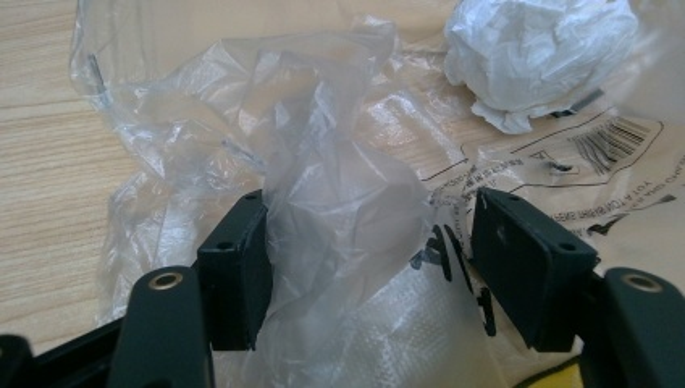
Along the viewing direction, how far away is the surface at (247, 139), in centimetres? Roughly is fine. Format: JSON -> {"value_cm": 12}
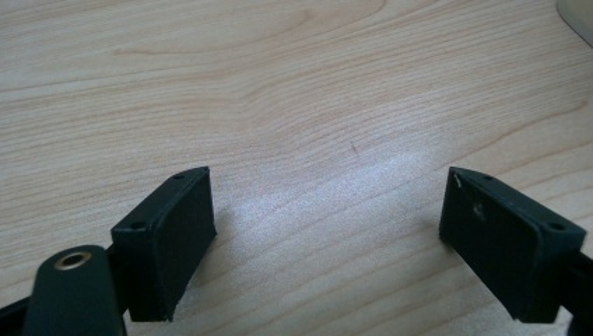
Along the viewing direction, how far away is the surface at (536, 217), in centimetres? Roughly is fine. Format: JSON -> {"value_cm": 6}
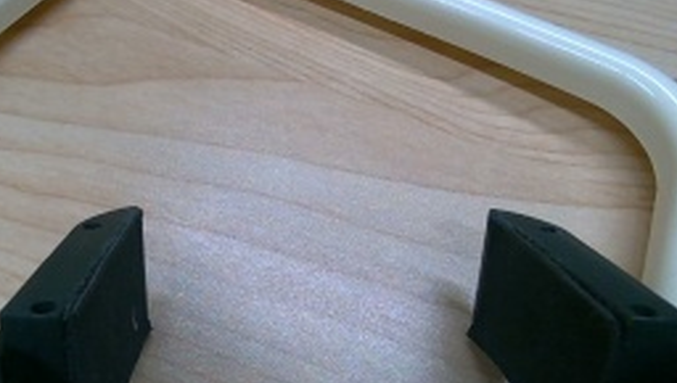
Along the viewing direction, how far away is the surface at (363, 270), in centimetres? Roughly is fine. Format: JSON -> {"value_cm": 11}
